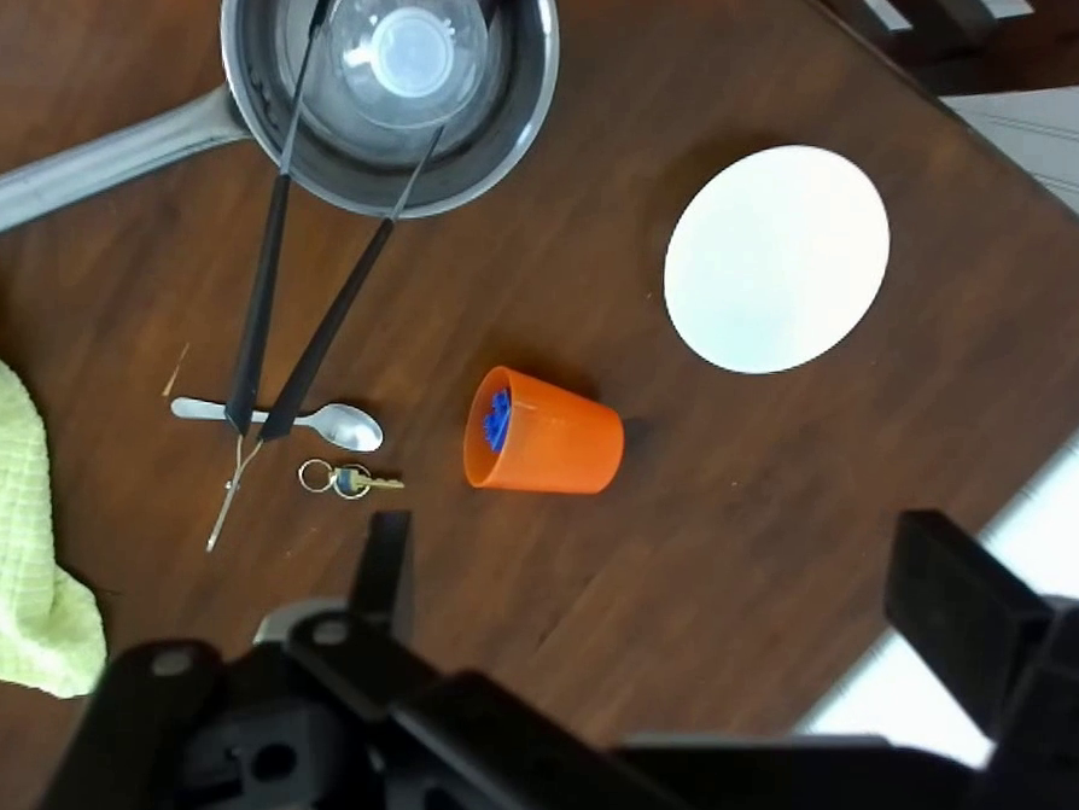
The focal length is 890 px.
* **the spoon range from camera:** 22.4 in.
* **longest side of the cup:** 4.1 in.
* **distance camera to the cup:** 20.8 in.
